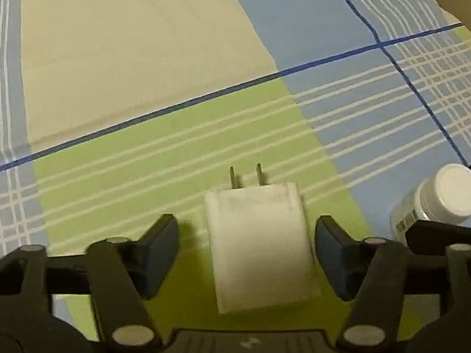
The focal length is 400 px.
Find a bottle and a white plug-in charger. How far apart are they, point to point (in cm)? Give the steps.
Bottle: pixel (451, 195), depth: about 14.7 cm
White plug-in charger: pixel (263, 264), depth: about 13.2 cm
Offset in the image plane: about 8.1 cm
Depth offset = 14.7 - 13.2 = 1.5 cm
Straight-line distance = sqrt(offset in the image plane^2 + depth offset^2) = sqrt(8.1^2 + 1.5^2) = 8.2 cm
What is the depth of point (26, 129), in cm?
19.3
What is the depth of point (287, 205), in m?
0.139
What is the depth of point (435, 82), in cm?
23.8
